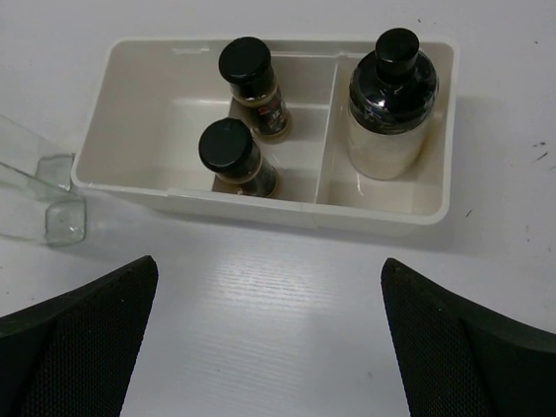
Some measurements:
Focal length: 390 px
**Question:** Which sits closer to the camera, the surface at (227, 38) or the tray at (254, 202), in this frame?
**Answer:** the tray at (254, 202)

**Question:** Is it the case that the whitish jar at (392, 106) is closer to the camera than the surface at (462, 391)?
**Answer:** nope

**Question:** Where along the depth axis is the surface at (354, 329), counting from the camera, in m?
**Answer:** 0.327 meters

**Question:** Which one is less deep in the scene, the surface at (212, 163) or the surface at (113, 388)?
**Answer:** the surface at (113, 388)

**Question:** Is it more than 0.72 meters from the camera to the surface at (137, 165)?
**Answer:** nope

**Question:** Find the distance between the surface at (549, 261) and the camera. Report lengths in m.
**Answer:** 0.308 meters

**Question:** In the actual world, the whitish jar at (392, 106) is how far from the tray at (254, 202), in m?
**Answer:** 0.113 meters

